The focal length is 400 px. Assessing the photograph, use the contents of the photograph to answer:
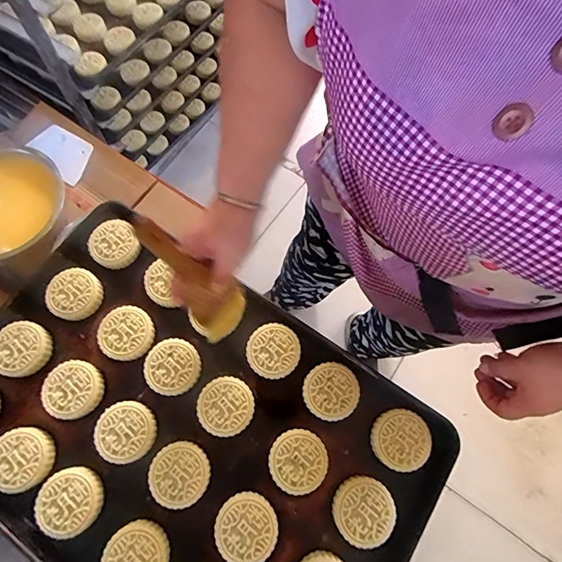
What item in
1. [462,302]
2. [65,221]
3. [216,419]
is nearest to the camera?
[462,302]

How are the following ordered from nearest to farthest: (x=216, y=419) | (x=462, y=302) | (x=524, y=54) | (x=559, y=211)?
(x=524, y=54) < (x=559, y=211) < (x=462, y=302) < (x=216, y=419)

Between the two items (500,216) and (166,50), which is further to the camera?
(166,50)

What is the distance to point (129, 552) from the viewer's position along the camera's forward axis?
0.460 meters

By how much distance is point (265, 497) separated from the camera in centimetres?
50.7

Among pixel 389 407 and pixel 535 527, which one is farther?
pixel 535 527

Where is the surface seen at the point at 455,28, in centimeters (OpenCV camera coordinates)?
(8.0, -11.6, 18.1)

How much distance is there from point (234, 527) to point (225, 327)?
9.15 inches

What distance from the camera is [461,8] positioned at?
17.5 centimetres

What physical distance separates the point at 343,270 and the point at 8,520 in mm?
607

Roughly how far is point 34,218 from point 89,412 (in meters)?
0.414

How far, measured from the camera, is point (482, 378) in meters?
0.515

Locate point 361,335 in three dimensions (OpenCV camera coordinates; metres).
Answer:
(0.215, 0.143, 1.087)

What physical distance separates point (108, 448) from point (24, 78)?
0.985m

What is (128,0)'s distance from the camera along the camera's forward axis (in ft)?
3.121

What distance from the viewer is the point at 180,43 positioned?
1051 mm

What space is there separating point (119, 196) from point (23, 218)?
17.7cm

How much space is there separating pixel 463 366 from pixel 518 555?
0.481m

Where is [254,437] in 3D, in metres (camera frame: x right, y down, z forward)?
(-0.035, 0.200, 0.525)

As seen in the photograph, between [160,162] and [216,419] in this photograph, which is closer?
[216,419]

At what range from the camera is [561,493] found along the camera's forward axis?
115.4cm

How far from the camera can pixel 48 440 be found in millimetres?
502

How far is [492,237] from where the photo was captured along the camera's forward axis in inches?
9.33
